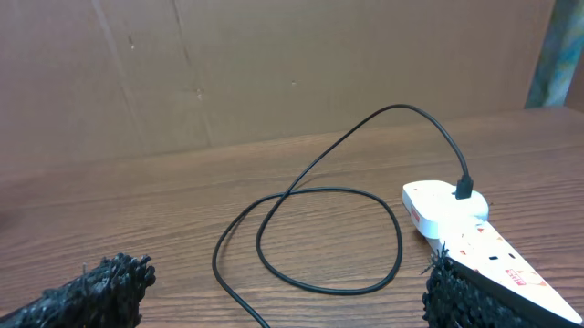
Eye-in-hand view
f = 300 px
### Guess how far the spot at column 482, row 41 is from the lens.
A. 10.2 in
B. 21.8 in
B

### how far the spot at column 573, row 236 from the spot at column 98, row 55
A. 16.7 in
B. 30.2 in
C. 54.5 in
B

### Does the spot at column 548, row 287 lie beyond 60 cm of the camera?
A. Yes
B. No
B

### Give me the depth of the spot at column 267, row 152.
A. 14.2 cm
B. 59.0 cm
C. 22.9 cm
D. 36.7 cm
B

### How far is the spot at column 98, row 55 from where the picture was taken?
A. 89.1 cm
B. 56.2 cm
B

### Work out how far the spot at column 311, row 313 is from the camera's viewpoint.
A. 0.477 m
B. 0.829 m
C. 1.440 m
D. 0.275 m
D

